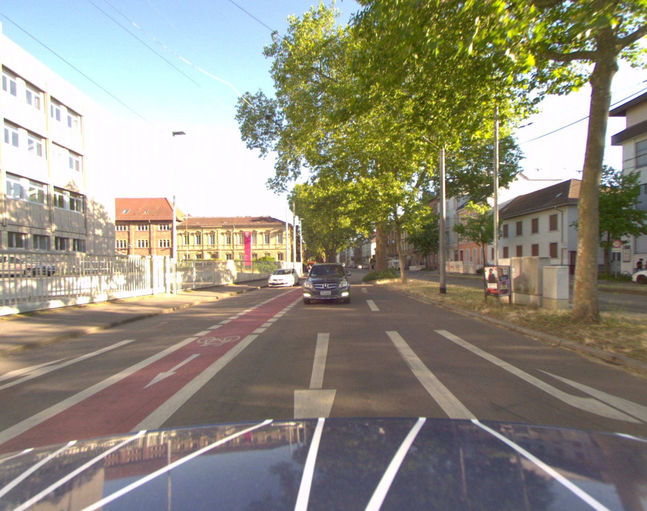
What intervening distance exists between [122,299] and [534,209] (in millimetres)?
44318

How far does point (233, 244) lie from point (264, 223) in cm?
796

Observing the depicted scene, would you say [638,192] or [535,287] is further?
[638,192]

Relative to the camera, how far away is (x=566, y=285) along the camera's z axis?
25.3 ft

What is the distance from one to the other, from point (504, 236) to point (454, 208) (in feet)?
54.4

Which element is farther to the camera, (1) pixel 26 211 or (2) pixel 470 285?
(1) pixel 26 211

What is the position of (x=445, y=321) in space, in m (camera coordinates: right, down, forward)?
(3.42, 1.85, 8.29)

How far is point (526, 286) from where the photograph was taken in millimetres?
8787

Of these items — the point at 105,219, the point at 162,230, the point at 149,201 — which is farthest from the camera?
the point at 149,201

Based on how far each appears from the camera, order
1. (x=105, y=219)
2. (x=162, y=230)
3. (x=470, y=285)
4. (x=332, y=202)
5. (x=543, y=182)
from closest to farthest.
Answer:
1. (x=332, y=202)
2. (x=470, y=285)
3. (x=105, y=219)
4. (x=543, y=182)
5. (x=162, y=230)

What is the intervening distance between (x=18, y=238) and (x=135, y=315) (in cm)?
3185

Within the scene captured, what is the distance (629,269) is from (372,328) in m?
32.2

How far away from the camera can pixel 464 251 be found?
55202 millimetres

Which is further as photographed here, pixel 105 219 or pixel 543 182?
pixel 543 182

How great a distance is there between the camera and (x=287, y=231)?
5233 cm

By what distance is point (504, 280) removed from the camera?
8501mm

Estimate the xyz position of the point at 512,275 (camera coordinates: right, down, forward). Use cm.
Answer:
(604, 67, 953)

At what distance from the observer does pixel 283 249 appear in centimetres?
6406

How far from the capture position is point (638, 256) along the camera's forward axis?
26.2 meters

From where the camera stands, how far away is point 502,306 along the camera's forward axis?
392 inches

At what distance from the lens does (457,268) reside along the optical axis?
45663 mm

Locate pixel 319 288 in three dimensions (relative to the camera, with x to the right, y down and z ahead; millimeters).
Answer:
(-142, 1273, 11108)

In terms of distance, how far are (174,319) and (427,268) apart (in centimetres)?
5766
